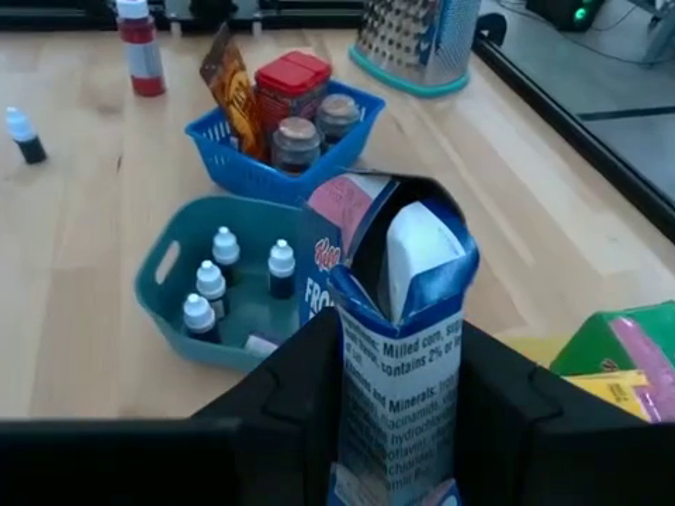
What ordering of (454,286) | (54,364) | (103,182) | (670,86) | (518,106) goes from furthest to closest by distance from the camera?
1. (670,86)
2. (518,106)
3. (103,182)
4. (54,364)
5. (454,286)

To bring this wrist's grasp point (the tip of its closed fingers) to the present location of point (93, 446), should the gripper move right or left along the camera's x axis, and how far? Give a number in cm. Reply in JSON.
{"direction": "left", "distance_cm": 3.0}

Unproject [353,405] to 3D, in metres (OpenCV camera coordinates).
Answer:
(0.003, 0.027, 0.082)

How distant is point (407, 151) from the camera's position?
47.8 cm

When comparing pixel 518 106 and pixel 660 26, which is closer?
pixel 518 106

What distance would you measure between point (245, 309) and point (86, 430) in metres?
0.291

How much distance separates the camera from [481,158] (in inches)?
19.06

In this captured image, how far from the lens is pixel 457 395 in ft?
0.269

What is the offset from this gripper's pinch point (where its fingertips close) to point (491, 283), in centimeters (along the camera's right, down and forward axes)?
(11.1, 0.6, 25.6)

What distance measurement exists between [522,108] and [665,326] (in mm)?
444

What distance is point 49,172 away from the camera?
1.316 feet

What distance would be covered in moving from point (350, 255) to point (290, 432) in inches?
1.47

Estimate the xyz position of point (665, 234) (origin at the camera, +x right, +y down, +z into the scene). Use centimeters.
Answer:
(31.2, -1.8, 42.6)

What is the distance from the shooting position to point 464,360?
80 mm

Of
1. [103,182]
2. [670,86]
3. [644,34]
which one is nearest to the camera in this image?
[103,182]

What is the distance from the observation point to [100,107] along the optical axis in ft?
1.561

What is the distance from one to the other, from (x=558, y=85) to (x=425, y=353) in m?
2.985

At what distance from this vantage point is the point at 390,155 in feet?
1.544

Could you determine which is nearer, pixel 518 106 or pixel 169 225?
pixel 169 225

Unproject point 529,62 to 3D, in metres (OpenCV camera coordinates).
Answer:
(1.171, -1.162, 2.749)

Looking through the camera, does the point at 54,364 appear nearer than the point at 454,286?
No

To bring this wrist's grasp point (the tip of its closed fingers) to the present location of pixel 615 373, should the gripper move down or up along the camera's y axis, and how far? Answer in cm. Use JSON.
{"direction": "down", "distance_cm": 2.7}

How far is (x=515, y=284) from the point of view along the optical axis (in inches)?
14.43

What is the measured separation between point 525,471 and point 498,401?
0.033ft

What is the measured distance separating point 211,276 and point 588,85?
298.3cm

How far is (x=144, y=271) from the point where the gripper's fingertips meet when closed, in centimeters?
19.7

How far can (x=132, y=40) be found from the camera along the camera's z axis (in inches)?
17.84
